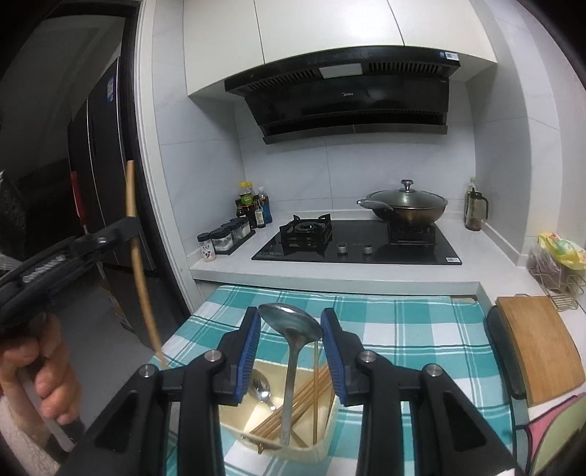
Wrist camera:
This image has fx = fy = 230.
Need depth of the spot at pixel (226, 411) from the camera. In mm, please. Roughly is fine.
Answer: Estimated at 279 millimetres.
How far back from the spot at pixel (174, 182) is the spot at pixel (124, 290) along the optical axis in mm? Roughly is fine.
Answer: 384 millimetres more distance.
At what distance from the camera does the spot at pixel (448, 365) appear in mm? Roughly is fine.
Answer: Close to 346 millimetres.
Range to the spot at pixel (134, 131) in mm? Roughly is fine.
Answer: About 572 millimetres.
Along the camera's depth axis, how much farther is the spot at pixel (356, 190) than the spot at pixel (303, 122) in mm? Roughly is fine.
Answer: Around 166 millimetres, I think.
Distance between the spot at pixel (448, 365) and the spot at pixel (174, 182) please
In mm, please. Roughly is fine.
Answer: Somewhere around 1014 millimetres.
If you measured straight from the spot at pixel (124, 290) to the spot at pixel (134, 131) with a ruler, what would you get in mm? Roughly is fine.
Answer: It comes to 1005 millimetres.
